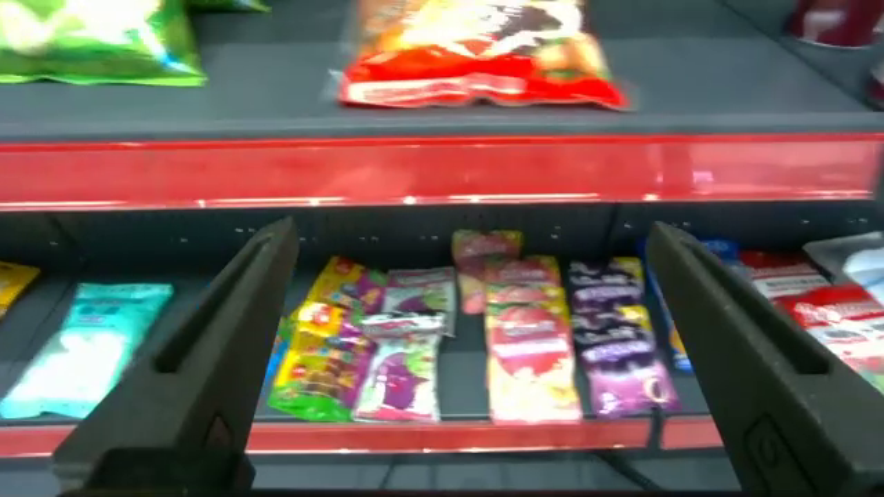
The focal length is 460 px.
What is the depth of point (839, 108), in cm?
29.1
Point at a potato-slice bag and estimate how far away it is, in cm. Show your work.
Position in the image: (477, 57)
Edges: (357, 52), (604, 55)
Span in the image = √((604 - 357)² + (55 - 52)²) = 247 px
Actual span ≈ 15.4 cm
Depth = focal length · actual span / span in the image = 460 · 15.4 / 247 = 28.7 cm
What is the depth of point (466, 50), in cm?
27.3
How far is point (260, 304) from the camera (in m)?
0.10
